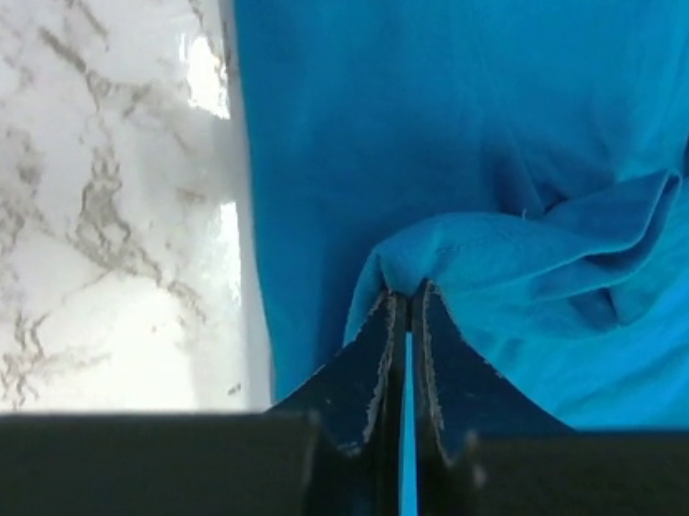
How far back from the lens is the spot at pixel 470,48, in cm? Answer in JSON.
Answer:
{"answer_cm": 17.7}
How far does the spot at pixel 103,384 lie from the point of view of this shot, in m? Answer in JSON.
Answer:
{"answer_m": 0.176}
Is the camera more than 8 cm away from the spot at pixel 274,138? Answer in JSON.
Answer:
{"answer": true}
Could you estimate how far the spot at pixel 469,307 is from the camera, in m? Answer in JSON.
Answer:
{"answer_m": 0.200}
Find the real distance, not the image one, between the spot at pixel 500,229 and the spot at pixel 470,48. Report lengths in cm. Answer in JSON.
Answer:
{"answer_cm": 5.2}
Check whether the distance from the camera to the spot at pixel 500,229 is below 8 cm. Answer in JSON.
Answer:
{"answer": false}
